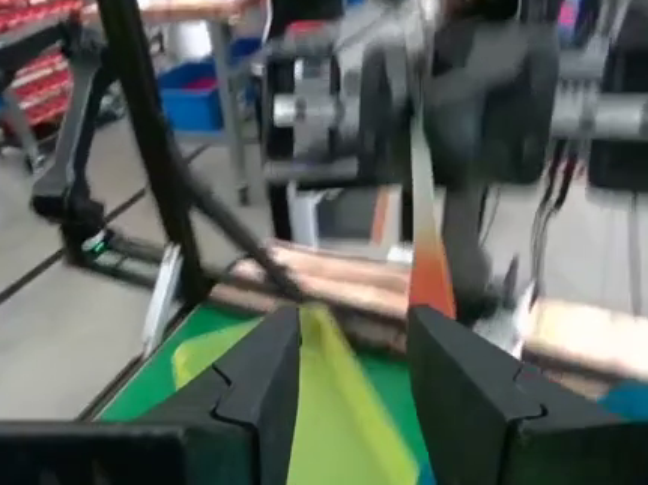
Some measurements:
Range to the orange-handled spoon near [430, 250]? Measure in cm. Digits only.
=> 18.8
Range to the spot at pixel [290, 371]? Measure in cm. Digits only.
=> 9.3
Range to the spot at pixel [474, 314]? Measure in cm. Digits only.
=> 60.9
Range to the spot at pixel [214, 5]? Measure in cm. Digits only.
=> 194.3
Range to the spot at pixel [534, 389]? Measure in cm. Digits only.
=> 6.8
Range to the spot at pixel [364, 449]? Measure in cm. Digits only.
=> 51.0
